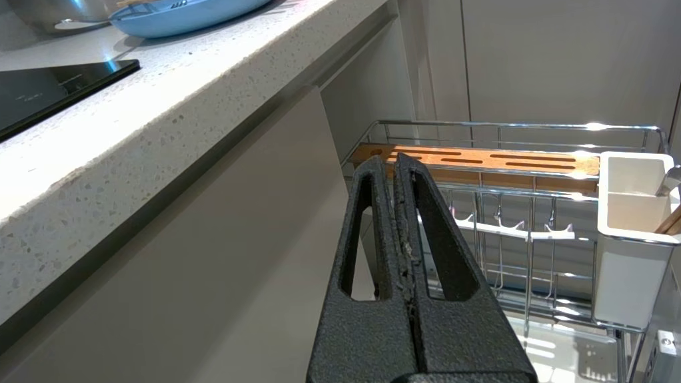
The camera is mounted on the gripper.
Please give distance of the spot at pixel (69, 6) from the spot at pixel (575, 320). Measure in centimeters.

97.6 centimeters

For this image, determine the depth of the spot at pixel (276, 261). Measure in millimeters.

415 millimeters

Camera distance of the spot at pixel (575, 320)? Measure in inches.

31.6 inches

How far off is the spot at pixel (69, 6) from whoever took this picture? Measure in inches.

23.2 inches

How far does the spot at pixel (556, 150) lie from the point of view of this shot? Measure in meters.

0.763 meters

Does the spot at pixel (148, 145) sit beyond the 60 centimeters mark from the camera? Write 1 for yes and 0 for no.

0

